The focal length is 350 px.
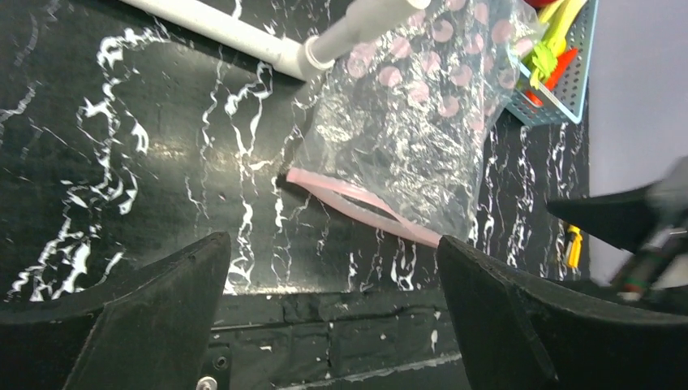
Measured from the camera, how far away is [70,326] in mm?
61

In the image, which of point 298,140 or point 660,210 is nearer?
point 660,210

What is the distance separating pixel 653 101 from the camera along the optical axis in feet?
2.30

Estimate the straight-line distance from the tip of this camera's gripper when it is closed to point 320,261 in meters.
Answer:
0.25

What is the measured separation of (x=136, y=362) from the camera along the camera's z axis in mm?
81

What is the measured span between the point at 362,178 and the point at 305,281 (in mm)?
129

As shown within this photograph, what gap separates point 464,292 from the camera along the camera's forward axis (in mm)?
119

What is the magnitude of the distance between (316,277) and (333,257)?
1.16 inches

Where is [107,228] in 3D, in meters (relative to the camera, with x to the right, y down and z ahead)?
(-0.190, 0.025, 0.287)

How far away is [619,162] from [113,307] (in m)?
0.94

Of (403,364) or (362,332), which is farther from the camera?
(403,364)

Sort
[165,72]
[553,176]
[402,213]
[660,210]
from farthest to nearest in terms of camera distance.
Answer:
[553,176] > [402,213] > [165,72] > [660,210]

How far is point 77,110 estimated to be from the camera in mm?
279

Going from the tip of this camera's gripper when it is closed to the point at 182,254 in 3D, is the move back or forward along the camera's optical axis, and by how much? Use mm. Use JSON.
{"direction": "back", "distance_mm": 36}

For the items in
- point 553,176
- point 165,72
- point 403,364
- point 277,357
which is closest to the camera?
point 165,72

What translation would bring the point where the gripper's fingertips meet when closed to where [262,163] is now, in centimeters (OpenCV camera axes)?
(-7.5, -5.3, 21.0)

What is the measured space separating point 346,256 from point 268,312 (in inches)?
4.22

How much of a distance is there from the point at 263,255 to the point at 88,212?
15.4cm

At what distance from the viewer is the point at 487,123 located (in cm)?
43.7

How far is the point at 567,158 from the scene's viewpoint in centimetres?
69.0

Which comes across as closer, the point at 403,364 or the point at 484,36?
the point at 484,36

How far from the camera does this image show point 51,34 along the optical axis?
272mm

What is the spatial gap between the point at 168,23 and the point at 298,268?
0.27m

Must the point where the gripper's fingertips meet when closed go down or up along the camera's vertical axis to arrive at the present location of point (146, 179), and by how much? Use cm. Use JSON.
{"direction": "up", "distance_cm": 3.4}

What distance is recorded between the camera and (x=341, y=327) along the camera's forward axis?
0.40 metres

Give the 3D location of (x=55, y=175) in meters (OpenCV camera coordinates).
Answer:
(-0.220, -0.018, 0.270)

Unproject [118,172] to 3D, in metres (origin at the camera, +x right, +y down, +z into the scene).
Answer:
(-0.184, -0.022, 0.293)
